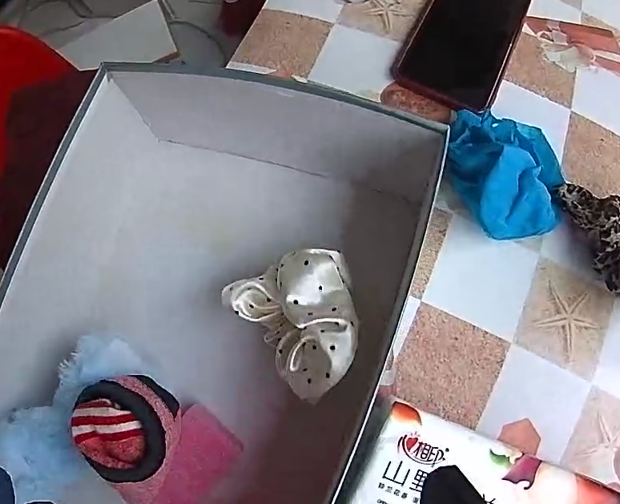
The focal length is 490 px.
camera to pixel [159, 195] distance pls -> 13.5 in
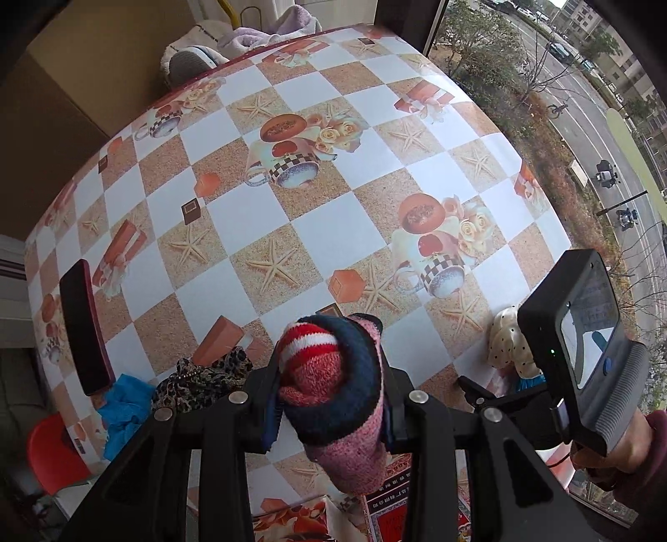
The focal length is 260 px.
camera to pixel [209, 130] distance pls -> 9.4 in
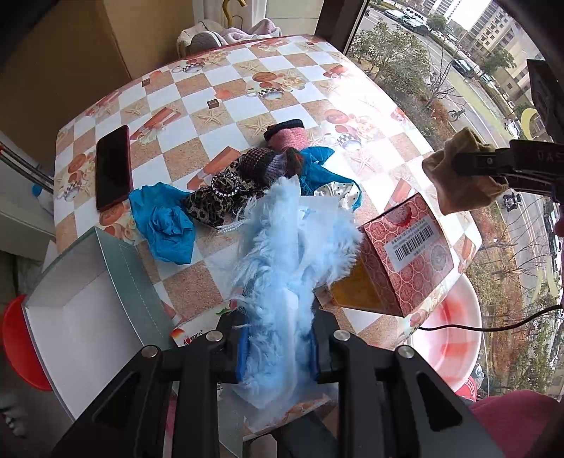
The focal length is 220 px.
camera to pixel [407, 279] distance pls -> 5.4 in
